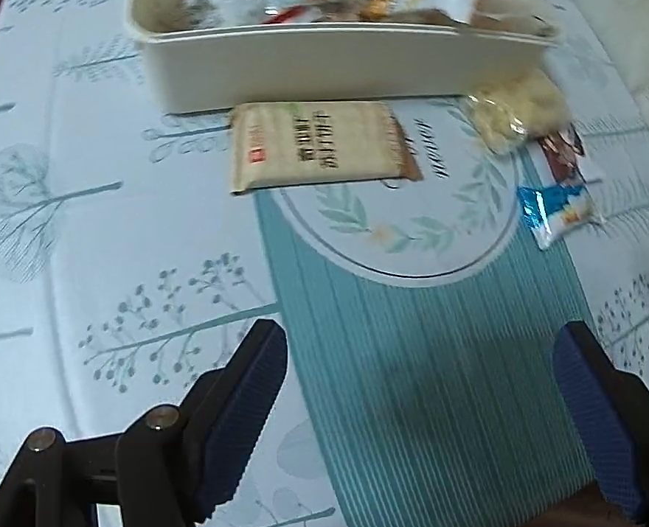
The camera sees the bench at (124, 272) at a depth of 25.6 cm.
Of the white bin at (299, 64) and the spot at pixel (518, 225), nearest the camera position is the white bin at (299, 64).
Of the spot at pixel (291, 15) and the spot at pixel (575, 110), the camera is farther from the spot at pixel (575, 110).
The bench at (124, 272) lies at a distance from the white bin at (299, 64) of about 16.3 cm.
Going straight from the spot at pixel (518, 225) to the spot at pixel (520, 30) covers 14.5 cm.
